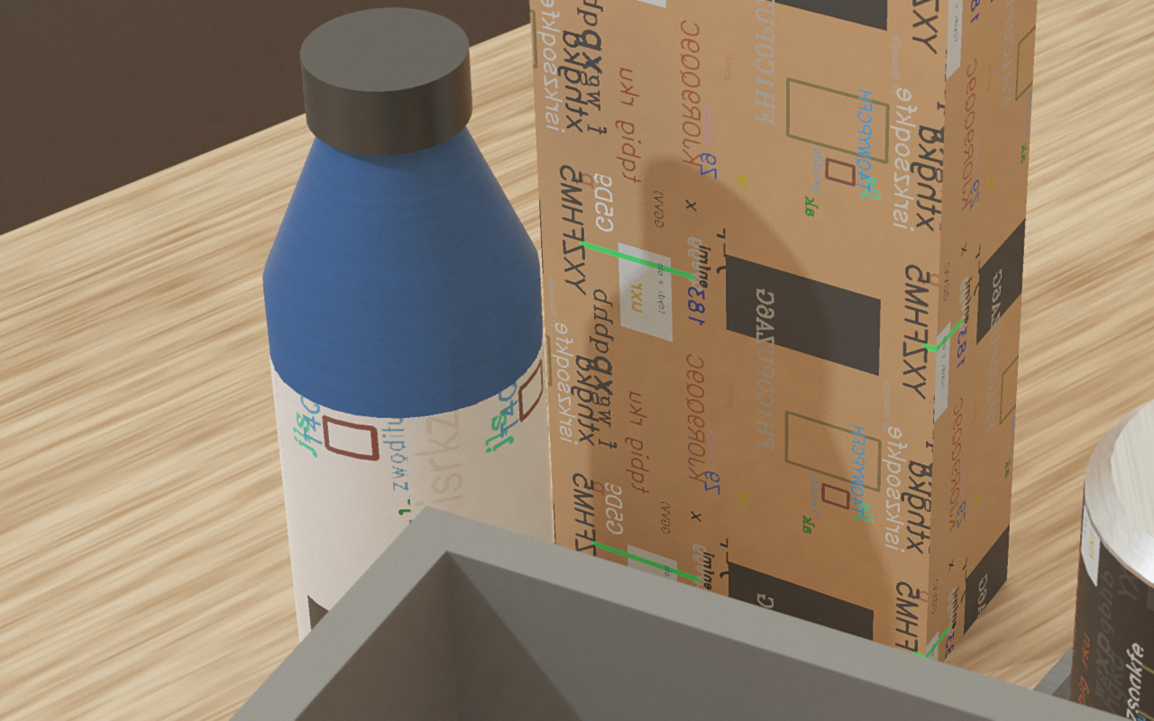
> How far away from the viewer does point (x=334, y=486) sit? Tell me briefly.
Somewhere near 61.8 centimeters.
> Based on this photo, what's the distance between point (x=599, y=41) and the bottle near (x=399, y=311)? Tell me briefly.
Around 7.5 centimeters, point to point.
> Estimate the distance from the camera to the bottle near (x=399, y=311). Tell me briefly.
The camera is 59.4 centimeters from the bottle near (x=399, y=311).
> does the camera sit more than 100 centimeters from point (x=306, y=292)
True or false?
false
> does point (x=889, y=355) exceed 100 centimeters in distance from the camera
True or false?
false
